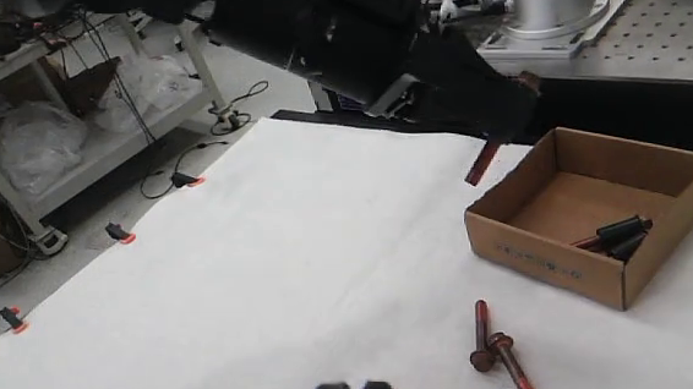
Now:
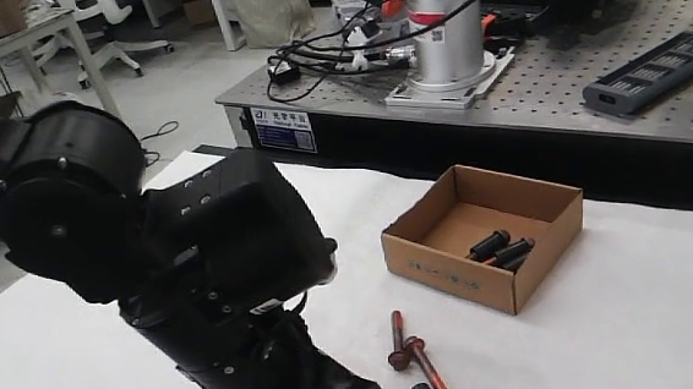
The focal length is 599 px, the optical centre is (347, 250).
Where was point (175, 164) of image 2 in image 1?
[255, 129]
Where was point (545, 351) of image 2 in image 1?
[662, 357]
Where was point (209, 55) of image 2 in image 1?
hidden
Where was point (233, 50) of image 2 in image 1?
hidden
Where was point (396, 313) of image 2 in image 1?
[480, 303]
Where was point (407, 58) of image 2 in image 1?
[502, 1]
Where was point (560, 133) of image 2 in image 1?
[688, 86]
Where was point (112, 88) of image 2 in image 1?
[204, 50]
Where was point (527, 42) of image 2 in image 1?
out of view
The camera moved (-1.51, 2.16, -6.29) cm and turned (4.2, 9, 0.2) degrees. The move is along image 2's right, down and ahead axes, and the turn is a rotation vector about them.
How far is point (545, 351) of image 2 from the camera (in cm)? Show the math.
In image 1: (662, 357)
Lens distortion: small
Without the rotation = (662, 357) rotated by (-4.2, -9, -0.2) degrees = (554, 393)
Shift in y = 393 - 351 = 42 px
Pixels from centre = 393 - 250 = 143 px
Depth = (focal length · move down - pixels from centre · move ahead) / shift = (599 · 2.16 - 143 · (-6.29)) / 42 = (1293.84 - (-899.47)) / 42 = 2193.31 / 42 = 52.2 cm
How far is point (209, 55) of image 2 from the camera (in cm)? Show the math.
In image 1: hidden, so can't triangulate
Estimated depth ≈ 372.3 cm
